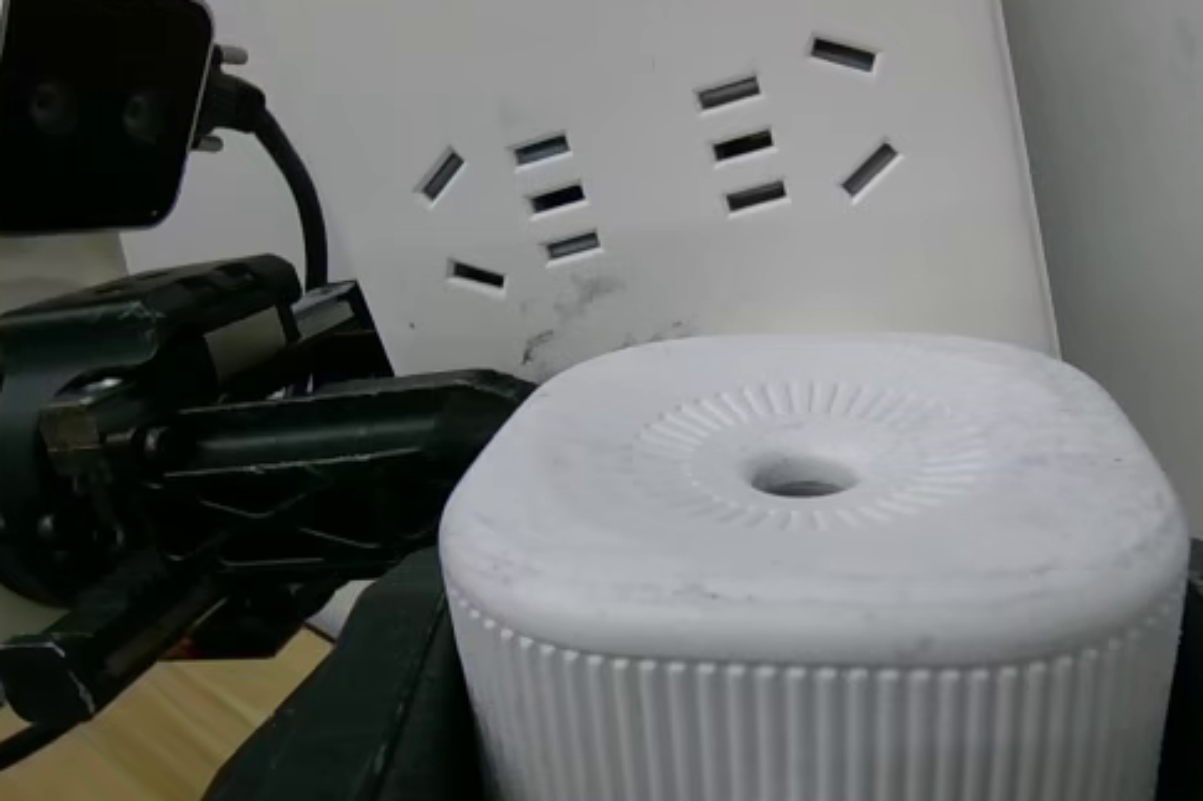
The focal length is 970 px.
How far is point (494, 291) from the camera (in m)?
0.127
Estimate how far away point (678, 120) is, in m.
0.111
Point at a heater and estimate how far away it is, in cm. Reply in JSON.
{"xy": [812, 603], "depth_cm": 6.0}
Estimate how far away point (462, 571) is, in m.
0.068
